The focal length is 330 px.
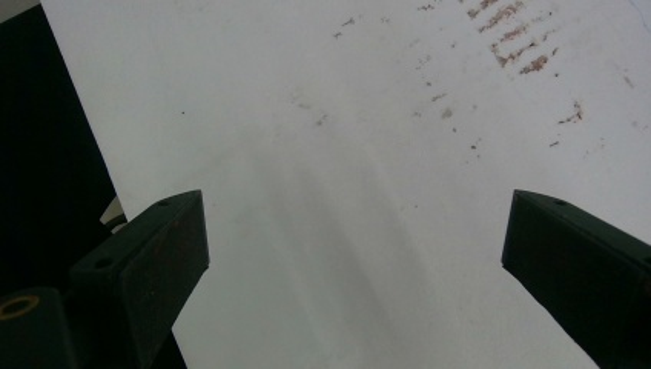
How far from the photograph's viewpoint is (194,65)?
0.641ft

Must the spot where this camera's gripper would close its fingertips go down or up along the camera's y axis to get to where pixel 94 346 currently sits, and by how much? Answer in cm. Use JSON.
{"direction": "down", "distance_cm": 2.2}

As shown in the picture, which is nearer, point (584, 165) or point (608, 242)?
point (608, 242)

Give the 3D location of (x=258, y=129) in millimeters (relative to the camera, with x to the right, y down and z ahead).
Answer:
(-37, -30, 187)

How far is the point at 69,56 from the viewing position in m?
0.203

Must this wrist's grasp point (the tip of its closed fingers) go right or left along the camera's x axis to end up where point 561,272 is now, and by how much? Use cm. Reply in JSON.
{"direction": "right", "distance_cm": 4.7}

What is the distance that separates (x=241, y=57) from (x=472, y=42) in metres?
0.130

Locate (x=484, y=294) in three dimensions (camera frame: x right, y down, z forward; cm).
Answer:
(8.0, 5.6, 16.8)

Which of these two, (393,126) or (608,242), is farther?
(393,126)

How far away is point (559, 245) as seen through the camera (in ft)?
0.255

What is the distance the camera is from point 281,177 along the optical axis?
0.183m

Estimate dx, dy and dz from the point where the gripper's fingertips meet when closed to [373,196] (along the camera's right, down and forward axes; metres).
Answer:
(0.017, 0.000, 0.066)

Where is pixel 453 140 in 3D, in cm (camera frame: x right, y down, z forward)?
(6.9, -2.3, 17.8)

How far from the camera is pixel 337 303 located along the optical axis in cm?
17.3

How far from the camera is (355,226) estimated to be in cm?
17.7

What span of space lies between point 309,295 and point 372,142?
8.8 centimetres

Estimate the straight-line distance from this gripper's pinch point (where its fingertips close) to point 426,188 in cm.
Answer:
7.8

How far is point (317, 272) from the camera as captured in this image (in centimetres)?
17.5

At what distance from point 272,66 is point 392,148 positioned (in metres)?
0.083

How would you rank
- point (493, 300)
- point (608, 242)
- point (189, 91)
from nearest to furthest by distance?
point (608, 242)
point (493, 300)
point (189, 91)

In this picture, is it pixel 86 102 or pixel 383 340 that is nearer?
pixel 383 340

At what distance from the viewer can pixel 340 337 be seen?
0.170 m

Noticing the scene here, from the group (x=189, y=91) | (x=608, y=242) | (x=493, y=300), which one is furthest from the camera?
(x=189, y=91)

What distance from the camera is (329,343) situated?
6.71 inches

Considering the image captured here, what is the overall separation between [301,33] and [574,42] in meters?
0.150

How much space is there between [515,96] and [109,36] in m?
0.239

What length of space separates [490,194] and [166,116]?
7.27 inches
